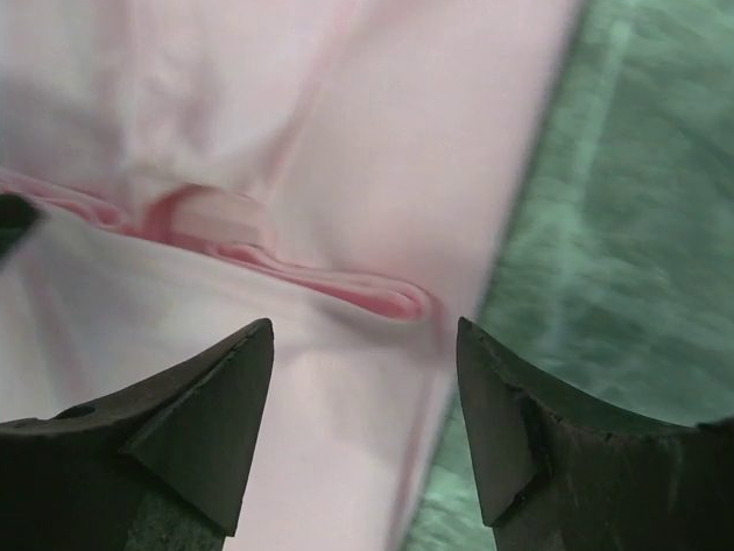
point (339,517) range from camera - 21.6cm
lens-to-point (542,487) distance - 7.0cm
point (339,517) to point (390,154) straight line - 16.8cm
point (439,337) observed depth - 17.8cm
depth reading for point (390,154) - 16.6cm
distance between point (633,345) and point (439,337) - 6.7cm
point (392,235) distance from point (513,268) - 4.6cm
